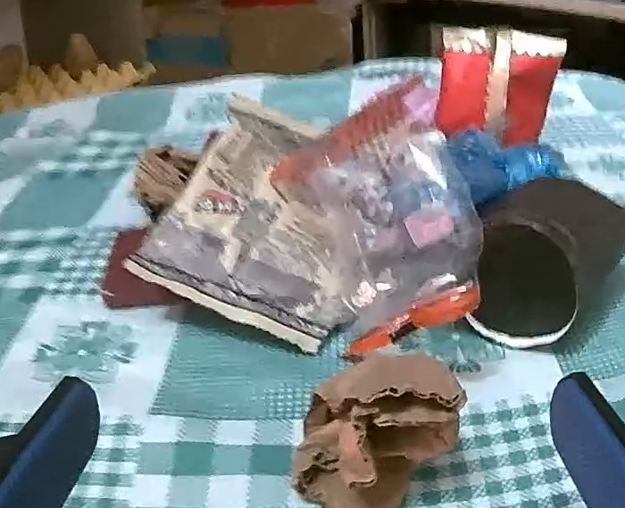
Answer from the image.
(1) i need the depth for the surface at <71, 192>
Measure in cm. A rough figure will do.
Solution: Approx. 36cm.
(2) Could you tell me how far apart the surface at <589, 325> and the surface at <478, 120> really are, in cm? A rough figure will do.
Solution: Approx. 15cm.
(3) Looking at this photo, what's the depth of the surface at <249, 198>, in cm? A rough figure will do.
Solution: Approx. 25cm.
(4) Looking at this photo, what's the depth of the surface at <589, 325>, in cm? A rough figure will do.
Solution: Approx. 22cm.
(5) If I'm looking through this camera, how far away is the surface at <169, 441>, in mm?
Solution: Approx. 183mm.
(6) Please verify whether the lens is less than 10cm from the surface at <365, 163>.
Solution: No.
